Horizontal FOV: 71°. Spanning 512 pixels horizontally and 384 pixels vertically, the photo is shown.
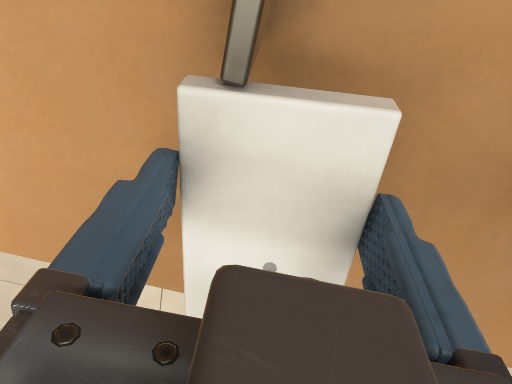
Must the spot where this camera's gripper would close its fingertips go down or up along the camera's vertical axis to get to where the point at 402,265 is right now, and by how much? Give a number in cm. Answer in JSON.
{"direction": "down", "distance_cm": 2.1}

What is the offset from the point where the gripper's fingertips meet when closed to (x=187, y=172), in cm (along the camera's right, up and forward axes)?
(-3.5, 1.1, -1.2)

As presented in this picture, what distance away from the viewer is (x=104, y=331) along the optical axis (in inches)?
2.58

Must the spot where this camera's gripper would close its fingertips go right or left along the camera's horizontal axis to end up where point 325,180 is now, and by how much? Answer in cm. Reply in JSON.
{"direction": "right", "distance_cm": 2.0}

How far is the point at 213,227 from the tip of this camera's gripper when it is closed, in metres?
0.030

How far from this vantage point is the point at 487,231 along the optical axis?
0.792 feet

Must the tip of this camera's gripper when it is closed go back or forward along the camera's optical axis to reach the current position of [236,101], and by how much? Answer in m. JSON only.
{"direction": "back", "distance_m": 0.031}

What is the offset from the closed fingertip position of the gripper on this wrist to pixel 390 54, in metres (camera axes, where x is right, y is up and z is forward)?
(0.060, 0.072, 0.024)

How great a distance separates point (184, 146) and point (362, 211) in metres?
0.077

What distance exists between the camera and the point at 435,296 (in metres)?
0.104

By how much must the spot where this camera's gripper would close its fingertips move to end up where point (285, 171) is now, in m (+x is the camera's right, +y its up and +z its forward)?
(0.004, 0.011, -0.016)

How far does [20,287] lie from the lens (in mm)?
1829

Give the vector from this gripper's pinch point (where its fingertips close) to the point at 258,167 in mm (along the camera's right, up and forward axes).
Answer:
(-6, 12, -16)

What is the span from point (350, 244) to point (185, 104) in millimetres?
92

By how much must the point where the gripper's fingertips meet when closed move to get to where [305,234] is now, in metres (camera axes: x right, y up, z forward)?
(0.014, -0.016, 0.001)

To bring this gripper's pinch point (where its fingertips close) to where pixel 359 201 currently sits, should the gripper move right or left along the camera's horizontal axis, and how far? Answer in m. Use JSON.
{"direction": "right", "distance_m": 0.034}

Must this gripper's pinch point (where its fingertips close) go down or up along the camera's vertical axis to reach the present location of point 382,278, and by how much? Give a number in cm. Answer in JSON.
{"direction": "down", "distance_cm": 2.8}

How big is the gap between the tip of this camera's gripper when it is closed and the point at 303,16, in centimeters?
9.1

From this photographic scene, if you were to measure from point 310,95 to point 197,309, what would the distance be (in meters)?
0.128

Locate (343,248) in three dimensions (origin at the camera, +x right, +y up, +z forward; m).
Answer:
(0.039, -0.025, 0.161)
